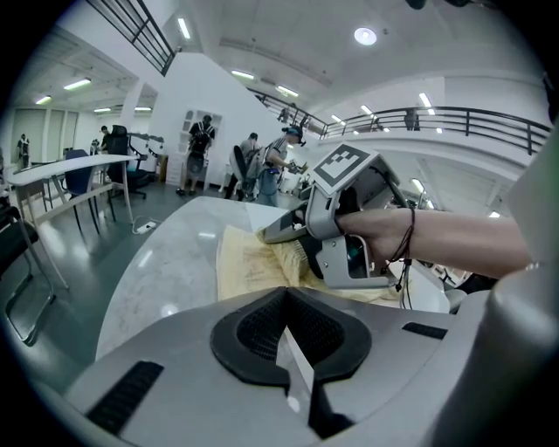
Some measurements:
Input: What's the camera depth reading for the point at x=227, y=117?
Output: 2.7m
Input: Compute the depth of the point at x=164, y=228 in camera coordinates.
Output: 0.2m
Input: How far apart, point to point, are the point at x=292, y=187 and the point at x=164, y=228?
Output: 6.8m
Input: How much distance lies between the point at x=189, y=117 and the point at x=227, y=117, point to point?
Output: 0.9m
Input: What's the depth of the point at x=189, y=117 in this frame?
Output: 2.3m
